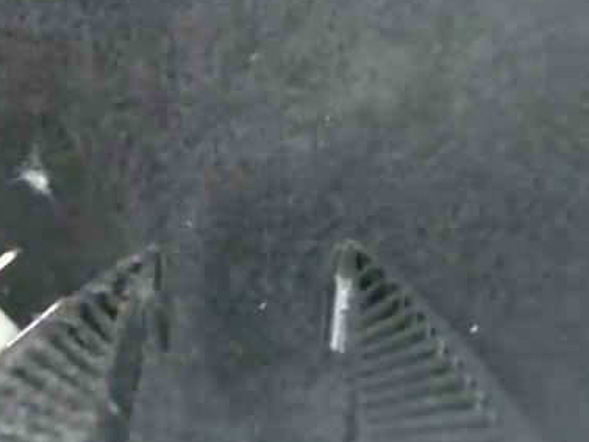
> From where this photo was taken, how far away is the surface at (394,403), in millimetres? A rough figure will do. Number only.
95
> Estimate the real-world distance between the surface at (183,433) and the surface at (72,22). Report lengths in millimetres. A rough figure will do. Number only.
80
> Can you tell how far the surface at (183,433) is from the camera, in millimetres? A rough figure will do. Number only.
136
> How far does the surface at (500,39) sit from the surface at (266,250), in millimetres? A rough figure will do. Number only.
55
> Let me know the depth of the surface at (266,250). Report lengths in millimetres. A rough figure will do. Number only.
131
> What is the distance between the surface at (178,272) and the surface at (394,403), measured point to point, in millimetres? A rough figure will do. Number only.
52
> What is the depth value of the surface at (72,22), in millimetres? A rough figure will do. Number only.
125
